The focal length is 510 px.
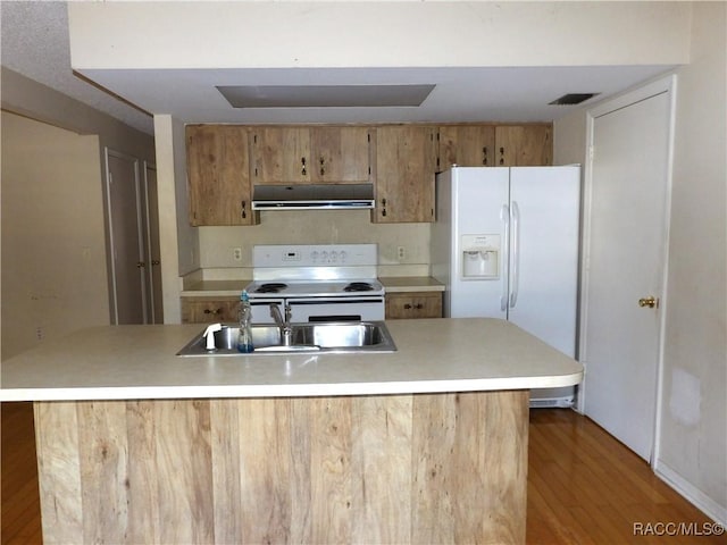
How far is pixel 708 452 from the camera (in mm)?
2391

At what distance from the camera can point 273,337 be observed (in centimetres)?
237

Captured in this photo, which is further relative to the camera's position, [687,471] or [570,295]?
[570,295]

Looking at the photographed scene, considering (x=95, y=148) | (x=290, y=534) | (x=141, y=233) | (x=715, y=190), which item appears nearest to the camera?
(x=290, y=534)

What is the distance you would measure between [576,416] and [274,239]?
9.02ft

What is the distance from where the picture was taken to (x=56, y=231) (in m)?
4.34

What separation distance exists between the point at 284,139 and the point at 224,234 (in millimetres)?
1002

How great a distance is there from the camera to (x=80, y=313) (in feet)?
14.4

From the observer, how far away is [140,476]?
1.81 m

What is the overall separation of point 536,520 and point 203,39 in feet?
8.89

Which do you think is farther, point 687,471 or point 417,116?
point 417,116

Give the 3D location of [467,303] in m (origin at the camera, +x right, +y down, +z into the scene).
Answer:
(0.73, 0.22, 3.61)

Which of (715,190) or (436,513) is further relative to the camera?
(715,190)

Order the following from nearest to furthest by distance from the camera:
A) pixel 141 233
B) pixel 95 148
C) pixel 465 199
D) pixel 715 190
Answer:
pixel 715 190 → pixel 465 199 → pixel 95 148 → pixel 141 233

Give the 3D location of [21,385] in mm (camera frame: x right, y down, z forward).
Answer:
(-1096, 362, 1636)

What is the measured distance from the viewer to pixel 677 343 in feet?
8.61

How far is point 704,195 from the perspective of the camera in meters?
2.41

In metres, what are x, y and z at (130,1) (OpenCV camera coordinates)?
(-1.07, -1.24, 2.35)

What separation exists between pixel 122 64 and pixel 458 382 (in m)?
2.08

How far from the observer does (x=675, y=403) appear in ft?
8.66

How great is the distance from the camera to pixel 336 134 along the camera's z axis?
4051 millimetres

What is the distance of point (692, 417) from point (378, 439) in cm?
170

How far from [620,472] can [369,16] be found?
2.71m
